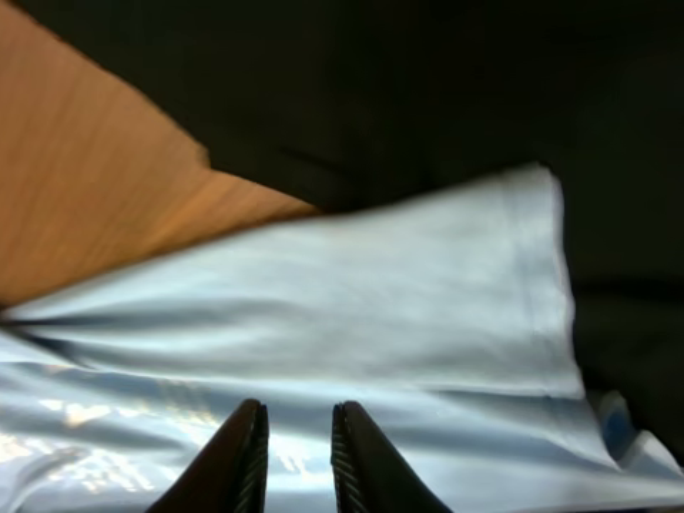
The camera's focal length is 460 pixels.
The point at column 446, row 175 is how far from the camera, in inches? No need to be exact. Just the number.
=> 8
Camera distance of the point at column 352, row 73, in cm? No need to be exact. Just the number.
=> 19
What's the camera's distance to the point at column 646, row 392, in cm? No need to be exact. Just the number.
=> 27
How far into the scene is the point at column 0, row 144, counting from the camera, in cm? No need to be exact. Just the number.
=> 21
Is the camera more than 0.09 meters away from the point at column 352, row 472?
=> no
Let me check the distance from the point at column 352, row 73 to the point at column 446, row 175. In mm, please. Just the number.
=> 61
